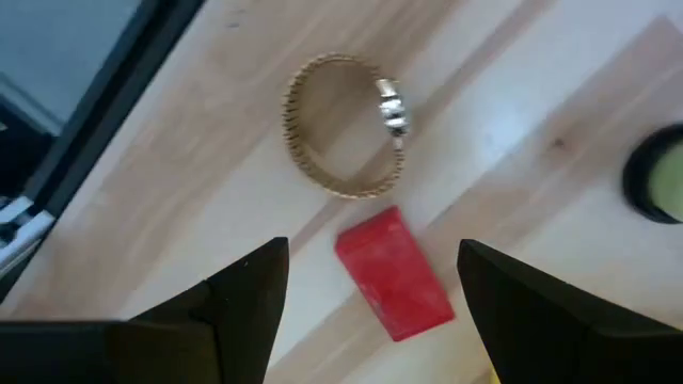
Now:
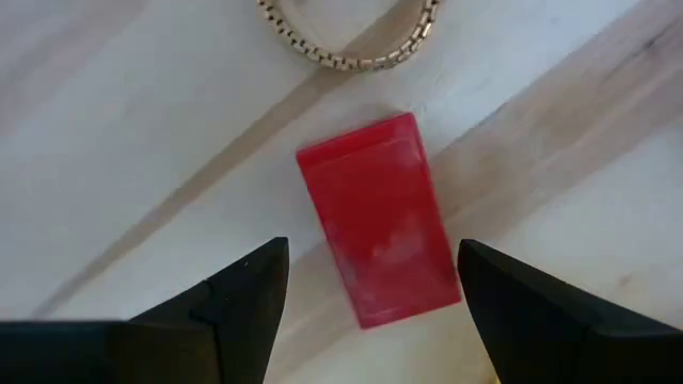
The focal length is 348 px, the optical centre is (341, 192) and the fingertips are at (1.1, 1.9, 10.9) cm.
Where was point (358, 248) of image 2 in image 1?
[379, 297]
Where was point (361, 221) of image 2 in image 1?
[378, 282]
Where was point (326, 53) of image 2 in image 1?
[338, 192]
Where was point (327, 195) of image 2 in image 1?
[354, 269]
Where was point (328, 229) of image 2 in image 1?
[360, 286]
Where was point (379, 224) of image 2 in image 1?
[389, 283]
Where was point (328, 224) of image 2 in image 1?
[360, 283]
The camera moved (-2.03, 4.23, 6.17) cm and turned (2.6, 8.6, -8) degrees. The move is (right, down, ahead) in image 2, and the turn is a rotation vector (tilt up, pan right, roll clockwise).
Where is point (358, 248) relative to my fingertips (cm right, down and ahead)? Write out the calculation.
In image 1: (379, 297)
Lens distortion: small
Corrected for the turn = (379, 297) rotated by (-2.6, -8.6, 8) degrees = (311, 315)
Parallax in y = 315 - 248 = 67 px
Pixels from centre = 315 - 192 = 123 px
Depth = (focal length * move down - pixels from centre * move ahead) / parallax = (348 * 4.23 - 123 * 6.17) / 67 = (1472.04 - 758.91) / 67 = 713.13 / 67 = 10.6 cm
Right of the camera = (x - centre x) * depth / focal length = (358 - 341) * 10.6 / 348 = 0.5 cm
Down from the camera = (y - centre y) * depth / focal length = (248 - 192) * 10.6 / 348 = 1.7 cm
From the fingertips = (right, down, depth) - fingertips = (0.5, 1.7, 10.6) - (1.1, 1.9, 10.9) = (-0.6, -0.2, -0.3) cm
Is that point where the fingertips would close? yes
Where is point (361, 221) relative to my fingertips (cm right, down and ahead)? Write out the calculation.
In image 1: (378, 282)
Lens distortion: small
Corrected for the turn = (378, 282) rotated by (-2.6, -8.6, 8) degrees = (312, 300)
Parallax in y = 300 - 221 = 79 px
Pixels from centre = 300 - 192 = 108 px
Depth = (focal length * move down - pixels from centre * move ahead) / parallax = (348 * 4.23 - 108 * 6.17) / 79 = (1472.04 - 666.36) / 79 = 805.68 / 79 = 10.2 cm
Right of the camera = (x - centre x) * depth / focal length = (361 - 341) * 10.2 / 348 = 0.6 cm
Down from the camera = (y - centre y) * depth / focal length = (221 - 192) * 10.2 / 348 = 0.8 cm
From the fingertips = (right, down, depth) - fingertips = (0.6, 0.8, 10.2) - (1.1, 1.9, 10.9) = (-0.5, -1.1, -0.7) cm
Is that point where the fingertips would close? maybe
